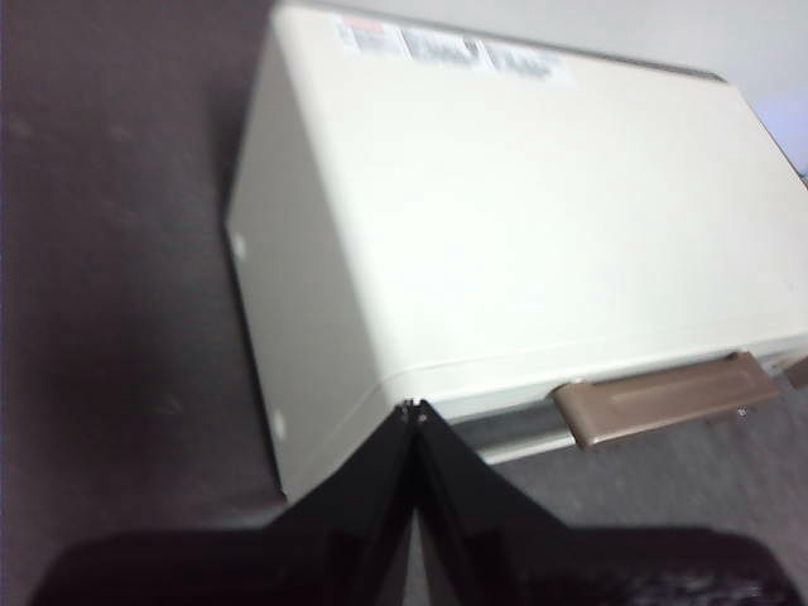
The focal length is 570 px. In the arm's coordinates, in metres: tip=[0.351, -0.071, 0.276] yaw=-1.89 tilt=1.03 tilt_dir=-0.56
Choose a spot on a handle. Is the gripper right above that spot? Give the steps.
Handle: at (665, 400)
Going straight down, the gripper lands at: (343, 517)
Offset right in the image ≈ 0.150 m
Offset up in the image ≈ 0.070 m
Image right, in the arm's axes = (cos(yaw), sin(yaw)) = (cos(-1.89), sin(-1.89)) = (-0.314, -0.949)
Image up, in the arm's axes = (-sin(yaw), cos(yaw)) = (0.949, -0.314)
Move = offset right × image right + offset up × image up = 0.150 × (-0.314, -0.949) + 0.070 × (0.949, -0.314) = (0.019, -0.164) m
Goal = tip + move = (0.351, -0.071) + (0.019, -0.164) = (0.370, -0.235) m
Length of the move = √(0.019² + (-0.164)²) = 0.165 m
Lined up (within 0.02 m)? 0.165 ≥ 0.02, so no
